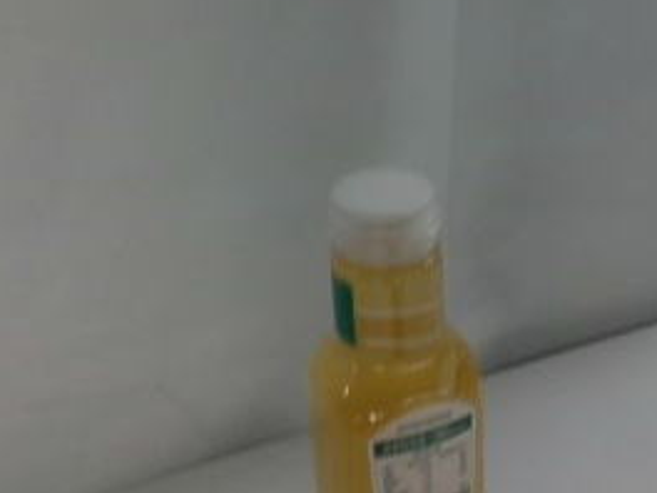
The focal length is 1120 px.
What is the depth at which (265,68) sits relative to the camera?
18.16 inches

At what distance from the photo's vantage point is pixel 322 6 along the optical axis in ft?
1.493

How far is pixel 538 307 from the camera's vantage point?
59.0cm

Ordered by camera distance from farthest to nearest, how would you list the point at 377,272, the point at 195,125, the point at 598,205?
the point at 598,205, the point at 195,125, the point at 377,272

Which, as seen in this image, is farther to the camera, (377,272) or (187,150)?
(187,150)

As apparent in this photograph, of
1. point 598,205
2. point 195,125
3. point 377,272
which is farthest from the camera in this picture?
point 598,205

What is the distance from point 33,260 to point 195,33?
114 mm

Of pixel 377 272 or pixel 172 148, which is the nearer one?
pixel 377 272

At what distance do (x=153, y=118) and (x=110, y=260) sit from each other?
0.066m

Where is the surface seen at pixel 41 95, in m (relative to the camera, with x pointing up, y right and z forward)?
(0.058, -0.109, 0.436)

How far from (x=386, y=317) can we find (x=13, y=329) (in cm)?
19.6

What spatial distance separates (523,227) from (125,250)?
200 millimetres

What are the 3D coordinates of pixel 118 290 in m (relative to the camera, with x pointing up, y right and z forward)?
(-0.018, -0.090, 0.491)

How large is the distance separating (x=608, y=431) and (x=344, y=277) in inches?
8.69

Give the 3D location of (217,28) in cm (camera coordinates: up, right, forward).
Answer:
(8.7, -4.4, 44.6)

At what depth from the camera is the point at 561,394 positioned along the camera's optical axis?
549mm

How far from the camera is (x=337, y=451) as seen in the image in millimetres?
376

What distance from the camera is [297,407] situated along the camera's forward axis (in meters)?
0.563

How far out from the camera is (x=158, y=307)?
0.503 m

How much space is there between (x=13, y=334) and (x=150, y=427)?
0.085 meters

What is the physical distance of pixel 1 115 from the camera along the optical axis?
0.435m

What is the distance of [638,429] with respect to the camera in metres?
0.523

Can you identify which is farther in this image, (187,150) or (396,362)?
(187,150)
